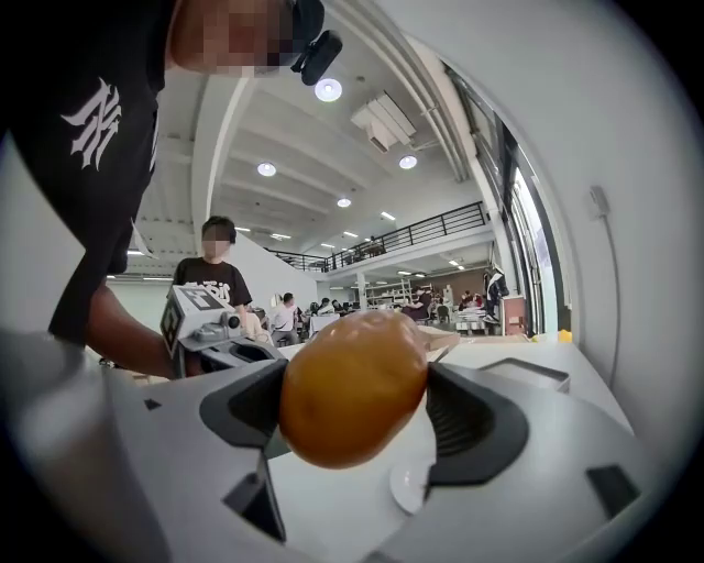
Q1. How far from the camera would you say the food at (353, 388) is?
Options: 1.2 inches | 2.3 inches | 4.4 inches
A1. 2.3 inches

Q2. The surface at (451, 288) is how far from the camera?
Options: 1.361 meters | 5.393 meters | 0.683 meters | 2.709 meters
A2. 5.393 meters

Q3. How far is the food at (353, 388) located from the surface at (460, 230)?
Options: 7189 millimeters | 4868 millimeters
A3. 4868 millimeters

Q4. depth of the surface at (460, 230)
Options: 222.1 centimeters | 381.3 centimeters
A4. 381.3 centimeters

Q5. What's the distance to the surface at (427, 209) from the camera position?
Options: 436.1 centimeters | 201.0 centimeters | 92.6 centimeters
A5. 436.1 centimeters

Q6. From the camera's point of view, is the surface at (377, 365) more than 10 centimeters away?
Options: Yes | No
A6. No

